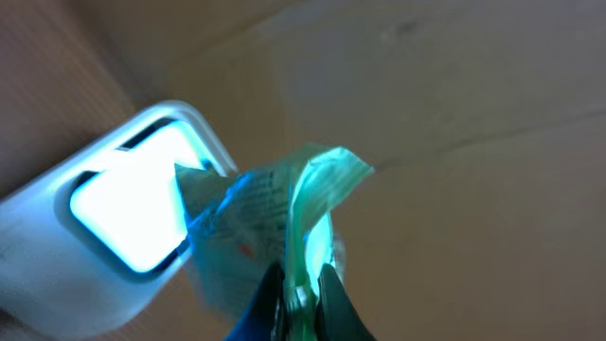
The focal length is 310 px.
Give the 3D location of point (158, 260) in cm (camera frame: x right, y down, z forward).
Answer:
(-8.1, 5.2, 17.6)

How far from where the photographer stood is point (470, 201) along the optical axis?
0.264 meters

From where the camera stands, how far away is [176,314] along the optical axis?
250mm

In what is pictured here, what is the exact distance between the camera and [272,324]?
0.062 meters

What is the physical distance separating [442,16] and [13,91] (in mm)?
278

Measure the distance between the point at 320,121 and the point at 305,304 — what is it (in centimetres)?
19.7

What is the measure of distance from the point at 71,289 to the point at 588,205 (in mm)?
357

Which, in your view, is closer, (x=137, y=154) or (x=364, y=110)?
(x=137, y=154)

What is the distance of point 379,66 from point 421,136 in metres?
0.066

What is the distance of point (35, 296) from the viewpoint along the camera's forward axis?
0.162 m

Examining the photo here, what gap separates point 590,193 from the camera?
236 mm

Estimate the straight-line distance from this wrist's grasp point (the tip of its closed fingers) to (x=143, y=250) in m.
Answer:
0.116

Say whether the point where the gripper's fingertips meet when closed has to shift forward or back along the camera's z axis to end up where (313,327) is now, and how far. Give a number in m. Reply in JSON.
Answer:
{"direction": "back", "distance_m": 0.017}

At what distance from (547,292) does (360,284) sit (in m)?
0.181

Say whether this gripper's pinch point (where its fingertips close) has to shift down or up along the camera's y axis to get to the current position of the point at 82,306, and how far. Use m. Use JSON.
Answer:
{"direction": "down", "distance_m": 0.039}

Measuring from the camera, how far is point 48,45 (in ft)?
0.714

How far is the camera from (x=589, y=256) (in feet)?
0.866

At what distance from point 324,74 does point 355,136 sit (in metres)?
0.058

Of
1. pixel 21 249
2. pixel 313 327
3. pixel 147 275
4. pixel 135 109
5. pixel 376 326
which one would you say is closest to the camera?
pixel 313 327

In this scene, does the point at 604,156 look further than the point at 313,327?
Yes

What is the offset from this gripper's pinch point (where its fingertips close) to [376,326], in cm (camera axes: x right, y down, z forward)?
(9.7, 16.5, 29.3)

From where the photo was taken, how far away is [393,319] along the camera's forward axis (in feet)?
1.225

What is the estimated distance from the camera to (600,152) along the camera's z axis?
219mm

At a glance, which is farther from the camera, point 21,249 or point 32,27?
point 32,27

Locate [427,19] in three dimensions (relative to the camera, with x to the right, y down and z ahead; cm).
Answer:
(8.4, -9.9, 20.1)

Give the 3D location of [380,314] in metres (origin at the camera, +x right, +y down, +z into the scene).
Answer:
(0.098, 0.179, 0.375)

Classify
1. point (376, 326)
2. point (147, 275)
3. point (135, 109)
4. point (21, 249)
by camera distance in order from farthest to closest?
point (376, 326), point (135, 109), point (147, 275), point (21, 249)
